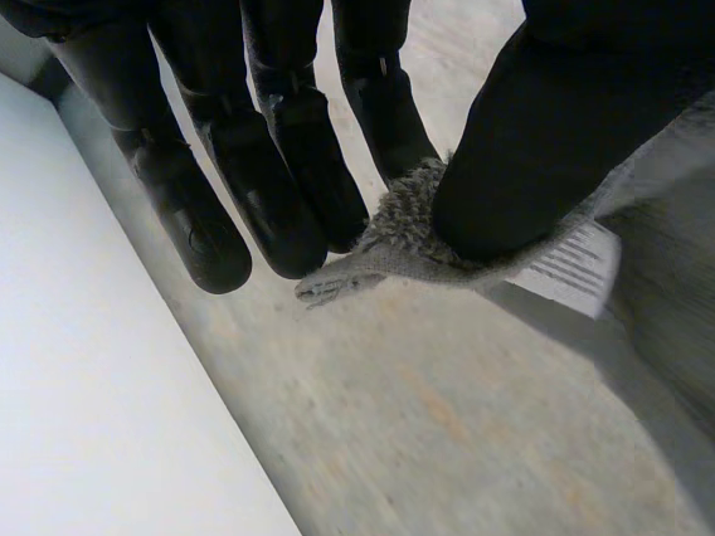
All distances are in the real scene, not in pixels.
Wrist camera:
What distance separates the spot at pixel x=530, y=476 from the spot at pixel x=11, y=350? 53.1cm
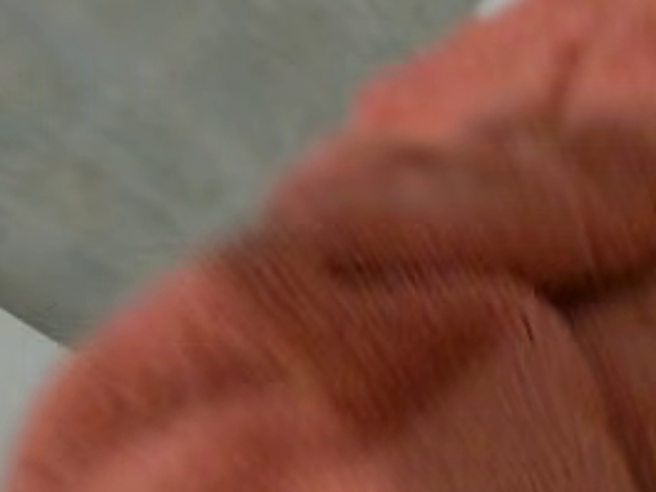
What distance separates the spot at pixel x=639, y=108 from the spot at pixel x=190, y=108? 35.1cm
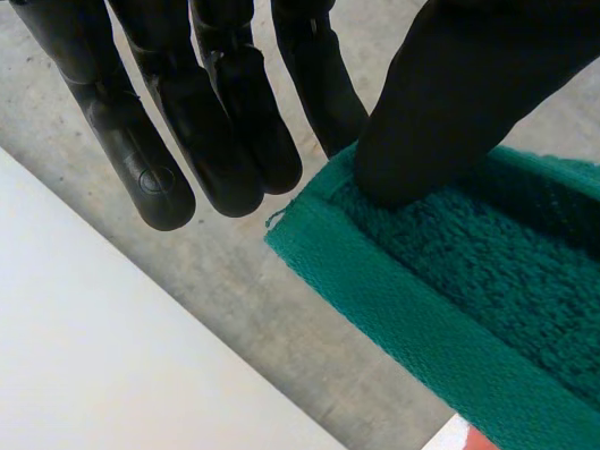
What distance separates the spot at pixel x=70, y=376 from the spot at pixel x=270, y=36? 52.5cm
